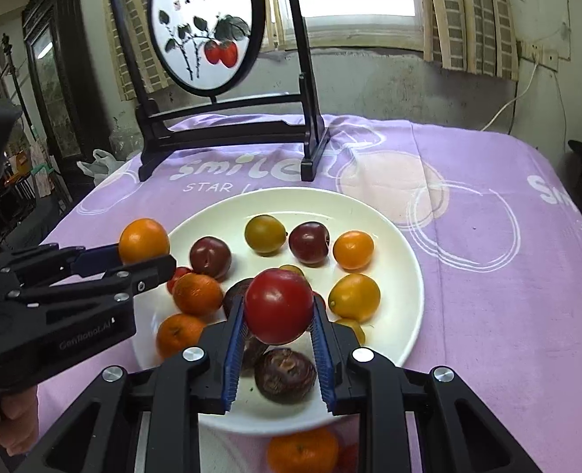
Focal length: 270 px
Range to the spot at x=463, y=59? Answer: About 20.6 in
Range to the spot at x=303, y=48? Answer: About 12.5 in
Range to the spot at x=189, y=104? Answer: About 43.4 in
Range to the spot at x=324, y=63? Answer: About 33.6 in
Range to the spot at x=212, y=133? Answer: About 18.4 in
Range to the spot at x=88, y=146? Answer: About 45.8 in
